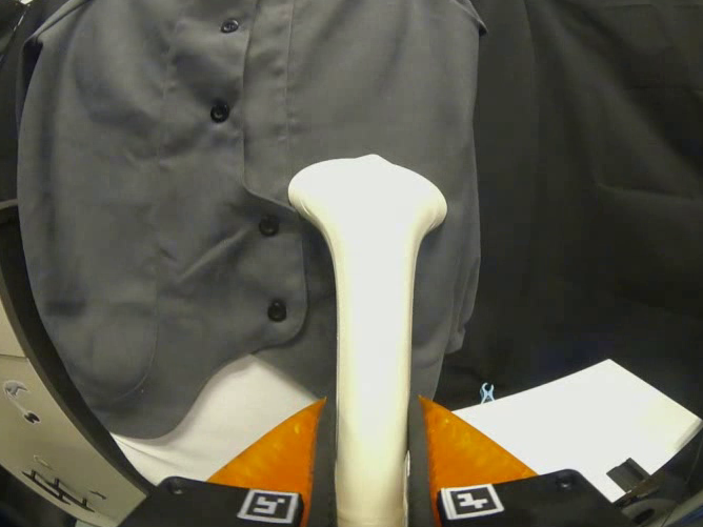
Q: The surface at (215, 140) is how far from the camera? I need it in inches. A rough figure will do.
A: 9
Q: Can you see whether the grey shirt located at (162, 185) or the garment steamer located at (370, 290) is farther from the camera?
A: grey shirt
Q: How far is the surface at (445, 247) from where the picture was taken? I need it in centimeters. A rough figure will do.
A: 27
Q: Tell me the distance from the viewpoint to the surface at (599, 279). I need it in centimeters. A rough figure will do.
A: 93
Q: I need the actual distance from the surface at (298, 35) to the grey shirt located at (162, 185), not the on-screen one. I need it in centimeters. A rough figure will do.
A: 18
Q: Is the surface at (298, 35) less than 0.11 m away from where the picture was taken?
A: no
